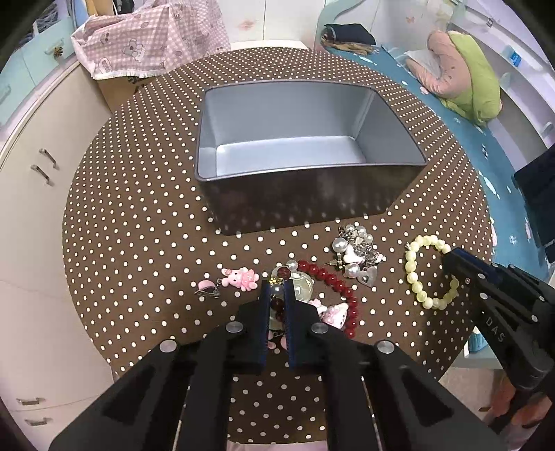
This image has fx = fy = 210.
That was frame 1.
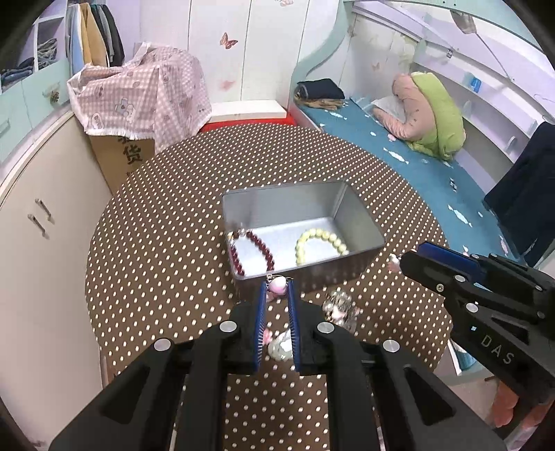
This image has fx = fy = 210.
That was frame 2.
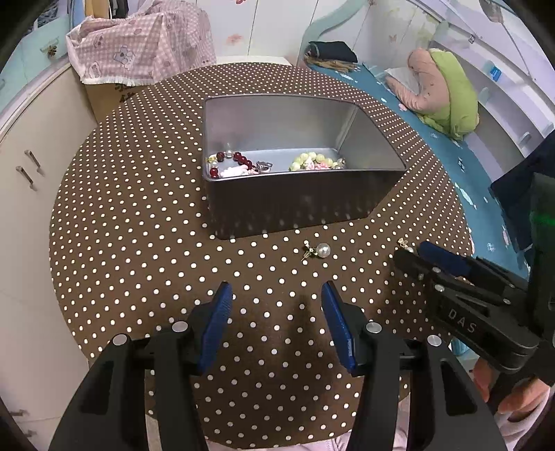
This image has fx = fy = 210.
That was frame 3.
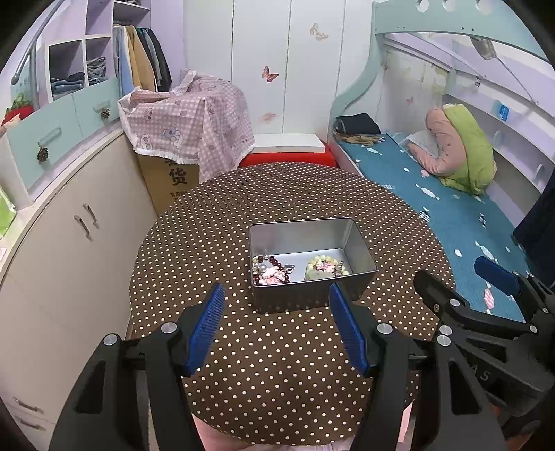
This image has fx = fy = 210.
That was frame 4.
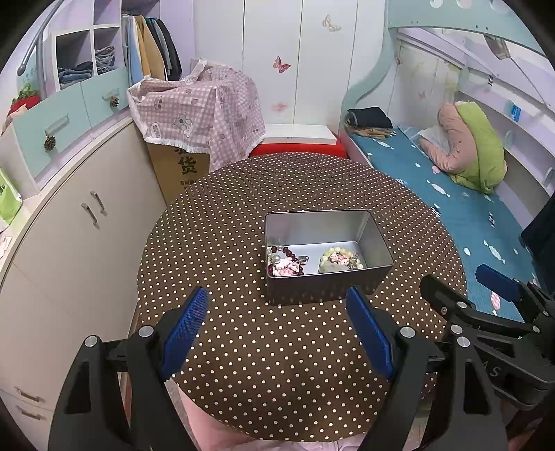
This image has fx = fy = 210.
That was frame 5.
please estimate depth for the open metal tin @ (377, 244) 25.5 centimeters.
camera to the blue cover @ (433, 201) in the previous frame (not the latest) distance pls 95.3 centimeters.
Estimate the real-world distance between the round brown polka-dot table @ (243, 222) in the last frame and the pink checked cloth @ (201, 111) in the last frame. 71.7 centimeters.
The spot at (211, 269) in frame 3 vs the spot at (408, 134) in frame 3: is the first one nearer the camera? Yes.
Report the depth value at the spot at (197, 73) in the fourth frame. 109.6 centimeters.
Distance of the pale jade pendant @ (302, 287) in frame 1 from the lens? 13.8 centimeters.
